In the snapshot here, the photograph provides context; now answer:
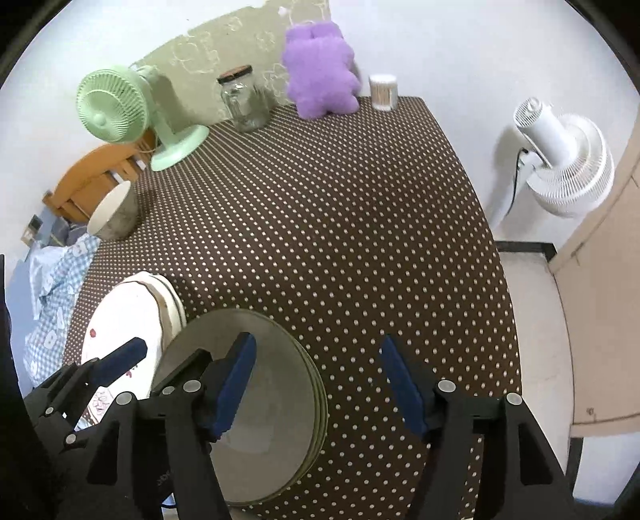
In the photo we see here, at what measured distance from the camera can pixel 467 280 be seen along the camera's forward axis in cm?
21.6

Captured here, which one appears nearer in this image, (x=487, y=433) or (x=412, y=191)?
(x=487, y=433)

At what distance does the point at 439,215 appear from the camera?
259 mm

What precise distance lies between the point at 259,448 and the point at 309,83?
0.51 m

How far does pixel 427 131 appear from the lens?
1.137ft

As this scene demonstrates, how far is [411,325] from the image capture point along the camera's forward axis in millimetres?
208

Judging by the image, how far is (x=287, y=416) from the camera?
112 mm

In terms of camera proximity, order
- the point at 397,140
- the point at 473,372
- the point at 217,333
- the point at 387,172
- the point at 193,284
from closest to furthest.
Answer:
the point at 217,333 < the point at 473,372 < the point at 193,284 < the point at 387,172 < the point at 397,140

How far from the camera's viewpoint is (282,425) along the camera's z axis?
11.1 centimetres

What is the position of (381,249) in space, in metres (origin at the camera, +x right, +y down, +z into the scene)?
(0.065, -0.026, 0.251)

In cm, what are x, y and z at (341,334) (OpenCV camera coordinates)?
(2.1, 5.4, 21.7)

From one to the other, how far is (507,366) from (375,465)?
0.15m

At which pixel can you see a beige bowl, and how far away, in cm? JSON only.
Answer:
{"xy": [114, 215], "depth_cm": 29.4}

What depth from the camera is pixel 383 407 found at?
179mm

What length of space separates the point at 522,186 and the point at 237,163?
648mm

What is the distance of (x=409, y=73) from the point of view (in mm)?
383

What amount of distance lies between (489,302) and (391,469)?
180mm

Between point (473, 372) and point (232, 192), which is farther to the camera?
point (232, 192)
